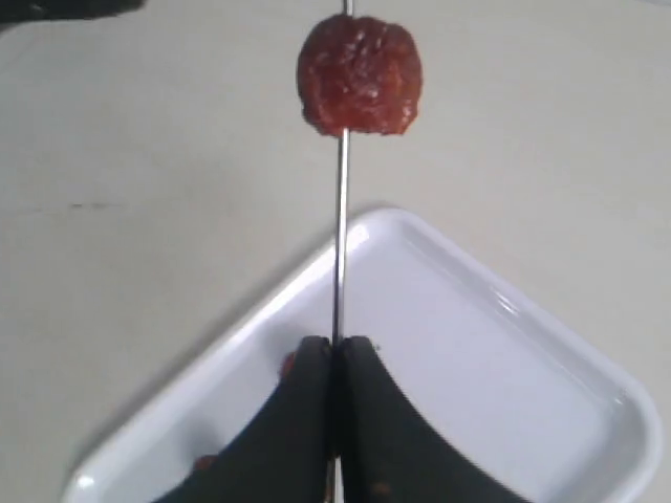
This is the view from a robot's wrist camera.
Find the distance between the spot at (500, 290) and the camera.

263 millimeters

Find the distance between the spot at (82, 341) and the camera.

367 millimeters

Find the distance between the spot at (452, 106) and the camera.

355 millimeters

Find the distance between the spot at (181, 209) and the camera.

404 millimeters

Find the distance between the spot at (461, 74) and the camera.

367 millimeters

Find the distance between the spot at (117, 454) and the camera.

297 millimeters

